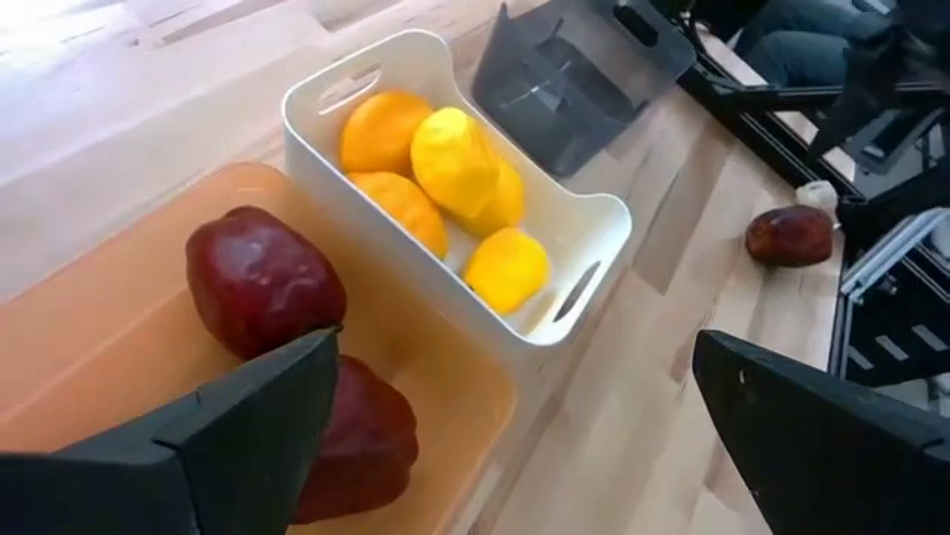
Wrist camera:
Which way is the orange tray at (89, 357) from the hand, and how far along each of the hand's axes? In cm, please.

20.2 centimetres to the left, 6.4 centimetres down and 10.8 centimetres forward, relative to the hand.

